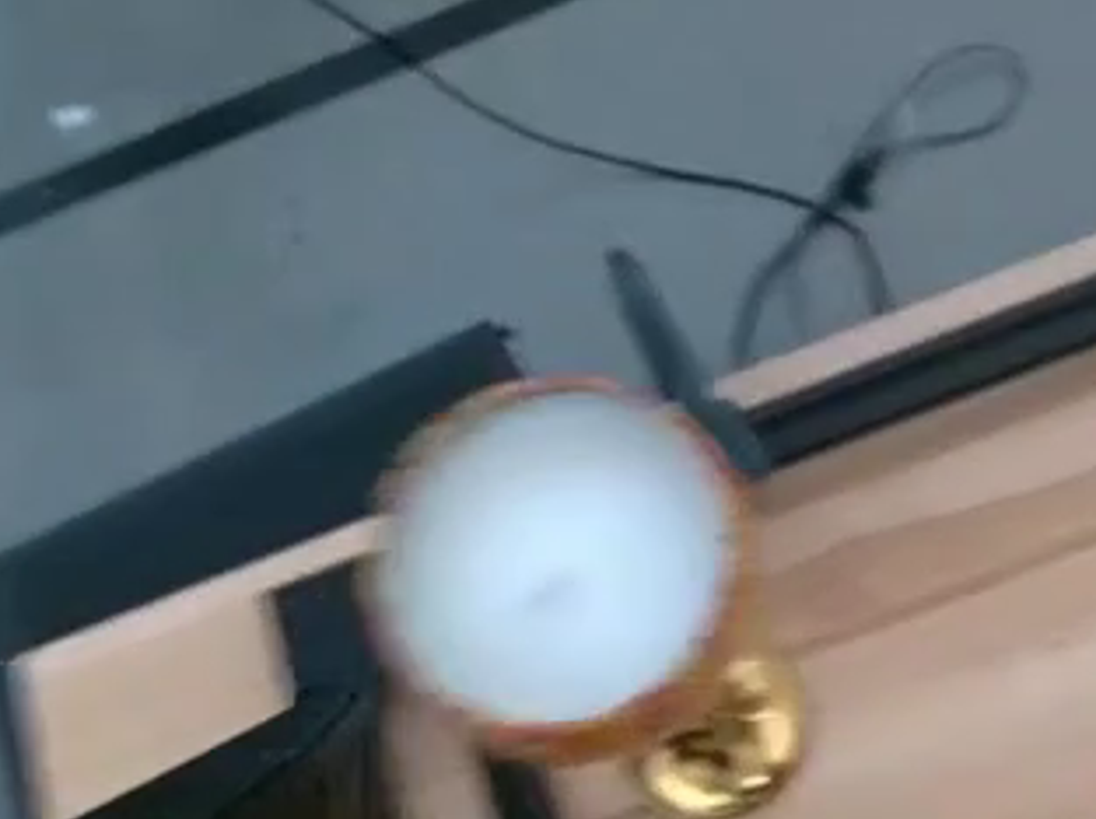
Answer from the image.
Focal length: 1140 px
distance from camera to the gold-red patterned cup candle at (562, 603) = 18.1 centimetres
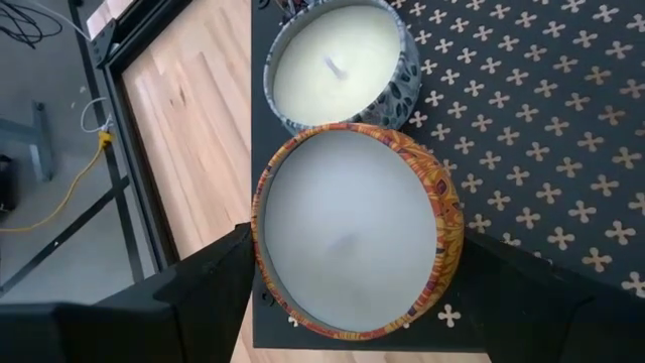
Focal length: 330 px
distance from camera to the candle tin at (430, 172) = 8.4 centimetres
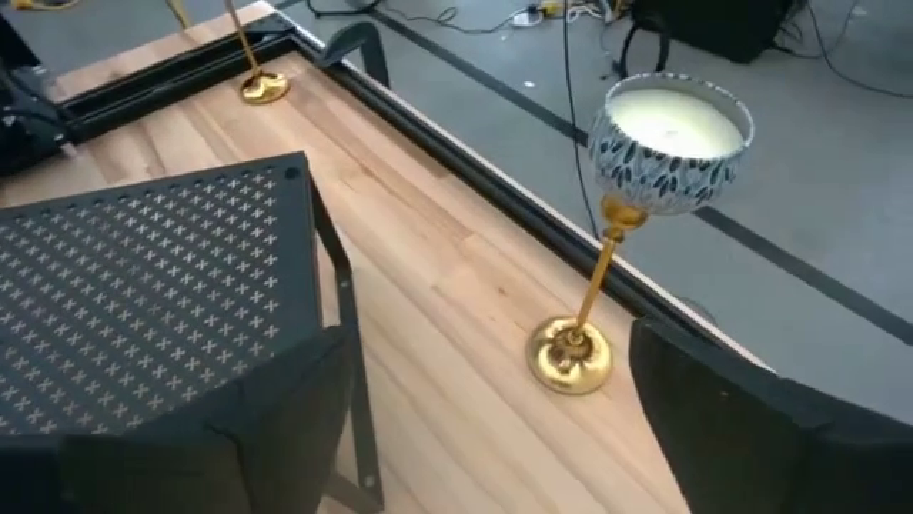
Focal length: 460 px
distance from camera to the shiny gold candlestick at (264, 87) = 59.9 centimetres
